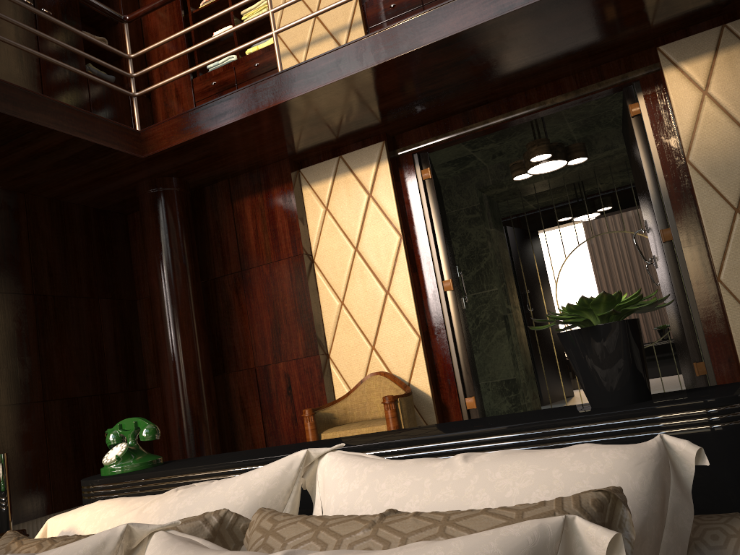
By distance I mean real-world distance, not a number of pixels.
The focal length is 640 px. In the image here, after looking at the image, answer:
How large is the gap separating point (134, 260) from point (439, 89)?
2.41m

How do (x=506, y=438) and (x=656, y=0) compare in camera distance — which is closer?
(x=506, y=438)

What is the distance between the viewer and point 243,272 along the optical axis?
4.01 metres

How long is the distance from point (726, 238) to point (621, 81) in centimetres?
97

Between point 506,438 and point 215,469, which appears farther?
point 215,469

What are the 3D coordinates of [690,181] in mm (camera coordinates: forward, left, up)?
(3103, -1552, 464)

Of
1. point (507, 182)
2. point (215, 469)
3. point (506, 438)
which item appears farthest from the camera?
point (507, 182)

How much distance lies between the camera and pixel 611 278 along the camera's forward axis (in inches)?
196

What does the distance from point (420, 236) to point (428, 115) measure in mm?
695

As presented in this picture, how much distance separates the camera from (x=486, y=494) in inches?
33.3

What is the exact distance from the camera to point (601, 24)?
296cm

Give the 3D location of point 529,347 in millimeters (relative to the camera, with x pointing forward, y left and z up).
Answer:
(5206, -1294, -572)

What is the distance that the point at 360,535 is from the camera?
0.73 m

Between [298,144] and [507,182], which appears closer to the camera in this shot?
[298,144]

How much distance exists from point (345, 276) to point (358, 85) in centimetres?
115

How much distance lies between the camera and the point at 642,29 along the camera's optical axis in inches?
121

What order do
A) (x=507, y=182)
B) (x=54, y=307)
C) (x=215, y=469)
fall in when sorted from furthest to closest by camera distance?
1. (x=507, y=182)
2. (x=54, y=307)
3. (x=215, y=469)

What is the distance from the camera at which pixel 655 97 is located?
3.27 m

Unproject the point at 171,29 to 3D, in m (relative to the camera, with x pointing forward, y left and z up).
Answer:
(4.61, 1.43, 1.79)

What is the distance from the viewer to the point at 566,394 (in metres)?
5.05

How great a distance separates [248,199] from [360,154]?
0.78m

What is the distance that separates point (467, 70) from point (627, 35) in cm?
78

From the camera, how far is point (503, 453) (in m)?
0.92
